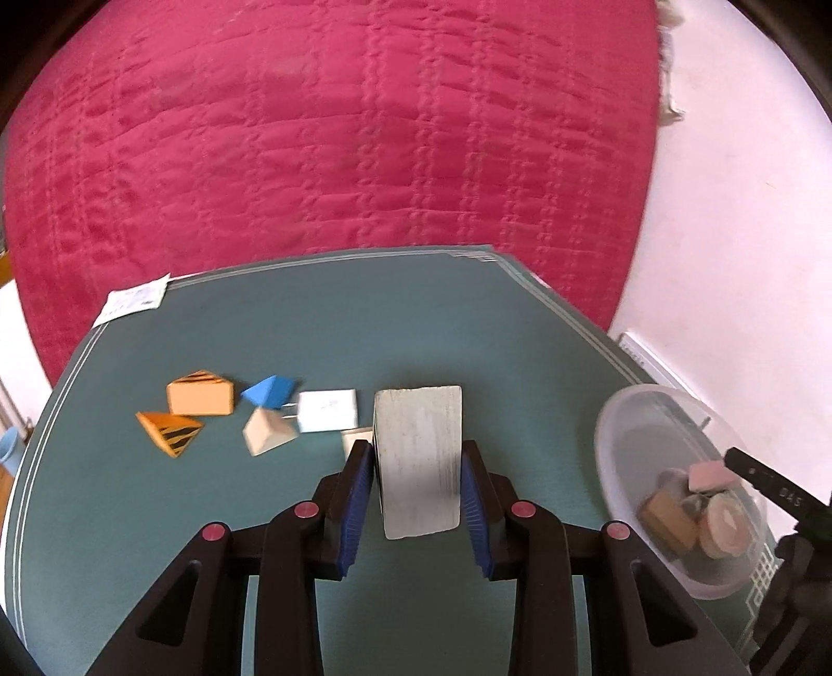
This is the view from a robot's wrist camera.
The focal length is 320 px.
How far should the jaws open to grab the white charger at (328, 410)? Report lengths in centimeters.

3.3 cm.

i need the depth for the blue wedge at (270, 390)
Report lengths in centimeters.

23.3 cm.

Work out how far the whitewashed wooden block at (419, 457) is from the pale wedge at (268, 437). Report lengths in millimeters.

159 mm.

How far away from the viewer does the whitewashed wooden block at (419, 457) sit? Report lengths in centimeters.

10.8 cm.

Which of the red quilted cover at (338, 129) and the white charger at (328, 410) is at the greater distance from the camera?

The red quilted cover.

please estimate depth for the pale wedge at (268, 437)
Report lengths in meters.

0.219 m.

